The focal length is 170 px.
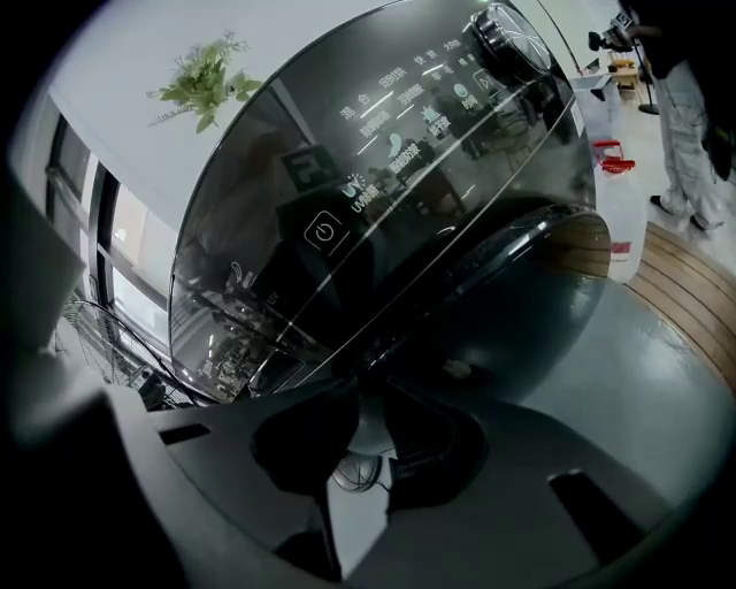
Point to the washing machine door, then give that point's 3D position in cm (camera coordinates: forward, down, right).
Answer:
[397,196], at (8.0, -4.8, 1.3)

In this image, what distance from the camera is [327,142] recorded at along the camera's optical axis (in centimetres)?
6.3

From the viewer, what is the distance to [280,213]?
0.075 meters

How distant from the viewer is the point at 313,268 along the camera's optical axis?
9.2 cm

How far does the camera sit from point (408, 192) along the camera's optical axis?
0.080 metres

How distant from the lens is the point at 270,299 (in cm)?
9.7

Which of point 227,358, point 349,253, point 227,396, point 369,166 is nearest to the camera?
point 369,166

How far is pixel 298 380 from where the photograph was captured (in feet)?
0.476

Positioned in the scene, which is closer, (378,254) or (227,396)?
(378,254)

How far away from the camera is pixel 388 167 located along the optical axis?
0.238ft

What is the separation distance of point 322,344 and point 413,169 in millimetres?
124

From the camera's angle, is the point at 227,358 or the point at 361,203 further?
the point at 227,358

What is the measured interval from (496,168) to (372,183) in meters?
0.079

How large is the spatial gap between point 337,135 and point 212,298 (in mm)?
120

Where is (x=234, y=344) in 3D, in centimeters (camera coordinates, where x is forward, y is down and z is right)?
(11.3, 4.1, -10.7)

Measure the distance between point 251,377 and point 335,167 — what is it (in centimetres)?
18.2

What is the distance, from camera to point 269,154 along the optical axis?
6.1 cm

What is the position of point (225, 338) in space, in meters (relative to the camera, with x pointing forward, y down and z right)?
(0.109, 0.035, -0.112)
